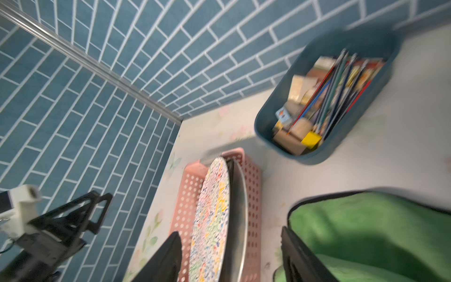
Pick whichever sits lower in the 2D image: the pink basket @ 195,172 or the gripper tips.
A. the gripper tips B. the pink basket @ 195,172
A.
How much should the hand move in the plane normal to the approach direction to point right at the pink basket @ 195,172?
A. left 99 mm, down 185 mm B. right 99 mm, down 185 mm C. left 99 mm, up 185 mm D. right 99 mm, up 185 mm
A.
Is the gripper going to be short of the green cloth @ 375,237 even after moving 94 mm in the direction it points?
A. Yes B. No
B.
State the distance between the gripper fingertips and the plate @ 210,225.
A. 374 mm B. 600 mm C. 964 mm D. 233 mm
D.
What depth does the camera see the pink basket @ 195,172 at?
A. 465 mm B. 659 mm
A.
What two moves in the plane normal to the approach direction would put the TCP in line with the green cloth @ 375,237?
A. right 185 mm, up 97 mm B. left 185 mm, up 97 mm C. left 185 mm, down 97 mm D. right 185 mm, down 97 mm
D.
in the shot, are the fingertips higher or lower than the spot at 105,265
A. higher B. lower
A.
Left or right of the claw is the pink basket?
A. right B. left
B.
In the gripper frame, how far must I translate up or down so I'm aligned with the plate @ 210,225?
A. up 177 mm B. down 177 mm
B.
